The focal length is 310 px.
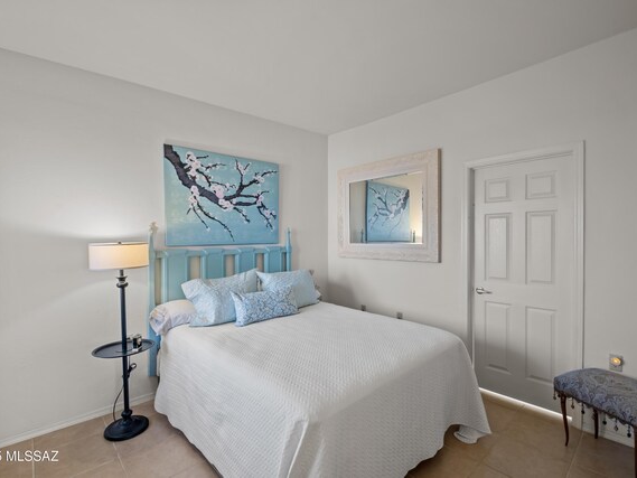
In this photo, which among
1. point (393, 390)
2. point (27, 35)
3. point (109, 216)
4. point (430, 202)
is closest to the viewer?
point (393, 390)

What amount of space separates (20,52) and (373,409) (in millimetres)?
3228

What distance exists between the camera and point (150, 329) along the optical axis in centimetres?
265

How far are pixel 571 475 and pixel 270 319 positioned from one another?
85.0 inches

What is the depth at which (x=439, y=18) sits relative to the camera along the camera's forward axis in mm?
1867

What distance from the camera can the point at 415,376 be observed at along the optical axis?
1785 mm

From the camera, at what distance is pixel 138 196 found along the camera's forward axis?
105 inches

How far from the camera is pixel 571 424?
2269 mm

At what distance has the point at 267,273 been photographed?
3132mm

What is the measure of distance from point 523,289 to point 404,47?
2076 millimetres

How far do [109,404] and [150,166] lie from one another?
1.99m

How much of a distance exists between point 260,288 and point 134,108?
1918mm

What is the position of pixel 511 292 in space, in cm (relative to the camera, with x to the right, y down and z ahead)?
(161, 45, 261)

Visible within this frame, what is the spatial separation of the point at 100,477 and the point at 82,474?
125 millimetres

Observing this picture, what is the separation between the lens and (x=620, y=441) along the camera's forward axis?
206 centimetres

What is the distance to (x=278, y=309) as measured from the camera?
2698 millimetres

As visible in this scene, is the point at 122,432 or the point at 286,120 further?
the point at 286,120

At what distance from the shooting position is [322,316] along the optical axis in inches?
108

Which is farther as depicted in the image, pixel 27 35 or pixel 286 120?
pixel 286 120

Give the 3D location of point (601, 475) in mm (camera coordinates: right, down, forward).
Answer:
(1628, 1358, 1788)

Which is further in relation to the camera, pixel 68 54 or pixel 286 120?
pixel 286 120

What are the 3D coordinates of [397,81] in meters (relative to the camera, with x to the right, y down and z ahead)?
(0.67, -1.33, 2.63)

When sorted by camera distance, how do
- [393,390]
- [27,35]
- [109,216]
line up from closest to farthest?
[393,390] → [27,35] → [109,216]
